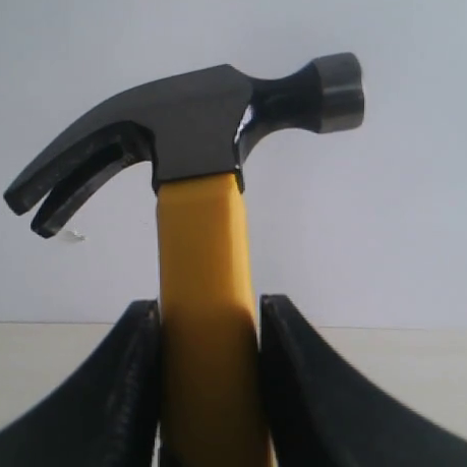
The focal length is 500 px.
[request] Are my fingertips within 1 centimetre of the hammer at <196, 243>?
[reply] Nope
